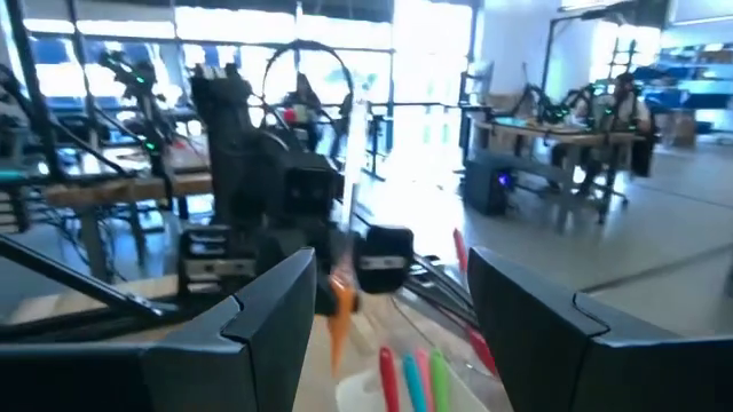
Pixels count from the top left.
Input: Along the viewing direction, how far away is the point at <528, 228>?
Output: About 10.9 feet
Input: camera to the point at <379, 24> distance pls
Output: About 15.8 feet
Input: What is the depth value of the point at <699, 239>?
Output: About 10.0 feet
